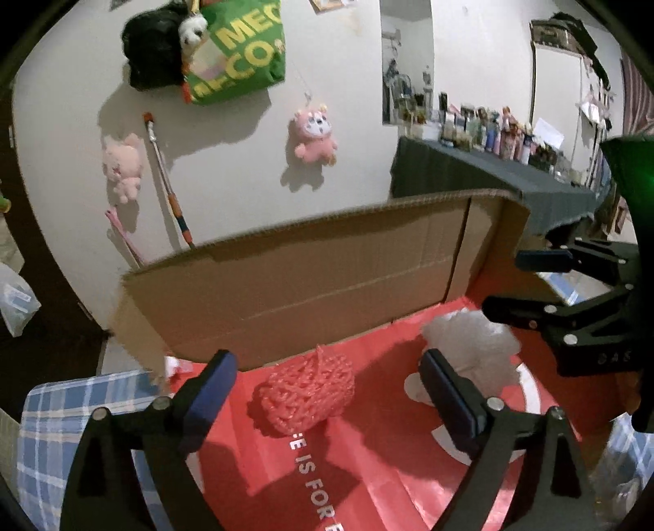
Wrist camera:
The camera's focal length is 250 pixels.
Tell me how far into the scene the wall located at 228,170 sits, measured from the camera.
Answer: 87.4 centimetres.
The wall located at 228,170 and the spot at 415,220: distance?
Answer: 92.5 centimetres.
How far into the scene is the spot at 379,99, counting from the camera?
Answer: 86.0 centimetres.
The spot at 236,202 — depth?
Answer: 97.8 centimetres.
